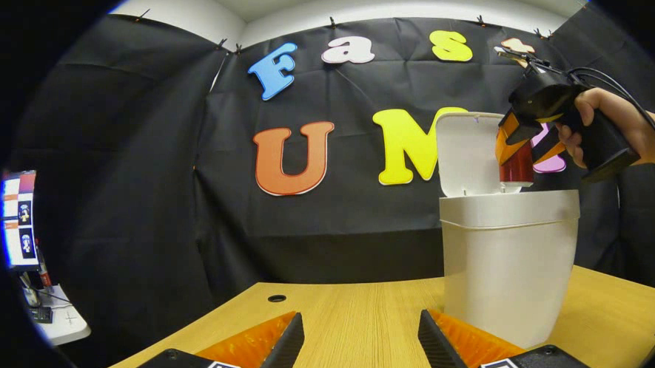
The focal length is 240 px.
Q1. Which is closest to the camera between the spot at (x=312, y=82) and the wooden desktop located at (x=351, y=316)?
A. the spot at (x=312, y=82)
B. the wooden desktop located at (x=351, y=316)
A1. B. the wooden desktop located at (x=351, y=316)

Q2. Which is closest to the camera between the spot at (x=213, y=326) and the spot at (x=406, y=234)?
A. the spot at (x=213, y=326)
B. the spot at (x=406, y=234)
A2. A. the spot at (x=213, y=326)

Q3. Which is closest to the camera between the spot at (x=433, y=278) and the spot at (x=286, y=279)?
A. the spot at (x=433, y=278)
B. the spot at (x=286, y=279)
A3. A. the spot at (x=433, y=278)

Q4. How far apart, point to point, are the wooden desktop located at (x=351, y=316) and the spot at (x=213, y=326)?
A. 307 millimeters
B. 444 millimeters
C. 640 millimeters
A4. A. 307 millimeters

Q5. What's the depth of the spot at (x=184, y=230) in this frame?
A. 381 millimeters
B. 725 millimeters
A5. B. 725 millimeters

